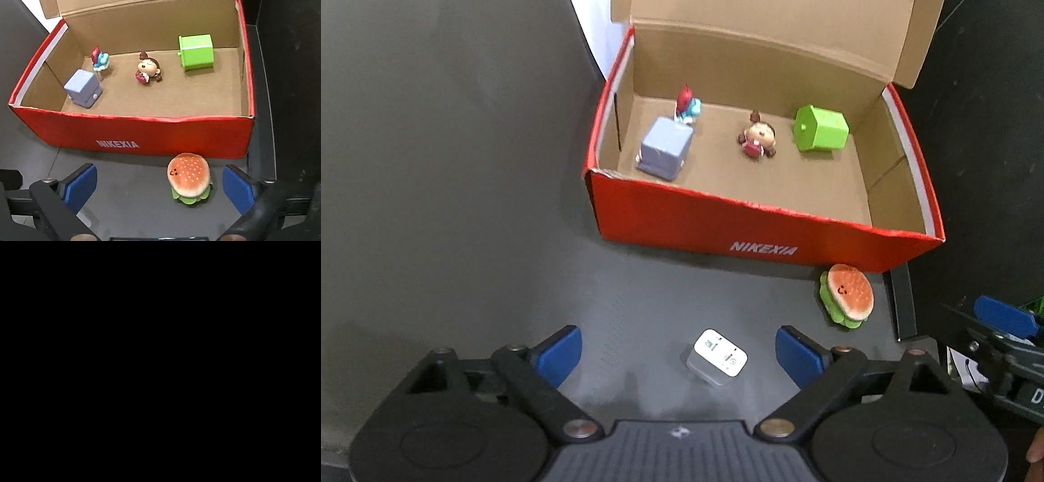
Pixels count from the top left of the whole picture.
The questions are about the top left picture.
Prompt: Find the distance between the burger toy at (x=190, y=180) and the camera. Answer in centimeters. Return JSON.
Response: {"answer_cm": 26.7}

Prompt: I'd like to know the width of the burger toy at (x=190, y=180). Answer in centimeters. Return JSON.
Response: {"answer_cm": 4.5}

